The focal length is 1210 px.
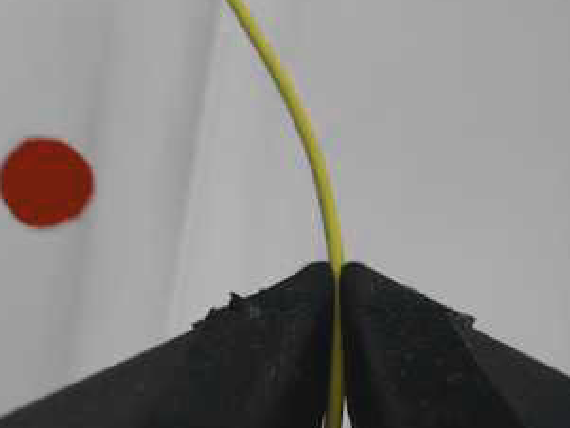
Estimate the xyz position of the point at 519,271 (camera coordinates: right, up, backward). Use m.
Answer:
(0.048, -0.012, -0.246)

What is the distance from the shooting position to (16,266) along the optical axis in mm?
221

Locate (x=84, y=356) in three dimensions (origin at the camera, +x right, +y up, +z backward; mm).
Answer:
(-37, -26, -222)

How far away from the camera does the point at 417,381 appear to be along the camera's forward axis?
10.2cm

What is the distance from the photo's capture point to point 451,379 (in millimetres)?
102

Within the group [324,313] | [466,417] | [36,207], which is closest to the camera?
[466,417]

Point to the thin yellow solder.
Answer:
[285,91]

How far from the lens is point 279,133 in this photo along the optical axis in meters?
0.242

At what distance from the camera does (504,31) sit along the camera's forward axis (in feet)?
0.798

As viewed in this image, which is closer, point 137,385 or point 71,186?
point 137,385

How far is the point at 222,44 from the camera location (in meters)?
0.227

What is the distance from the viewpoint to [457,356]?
0.362 feet

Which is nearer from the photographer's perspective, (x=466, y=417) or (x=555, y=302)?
(x=466, y=417)

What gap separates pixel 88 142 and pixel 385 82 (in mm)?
61

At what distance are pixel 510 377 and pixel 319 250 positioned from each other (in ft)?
0.464

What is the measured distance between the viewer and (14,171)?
0.723 ft

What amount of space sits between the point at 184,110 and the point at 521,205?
7.3 centimetres
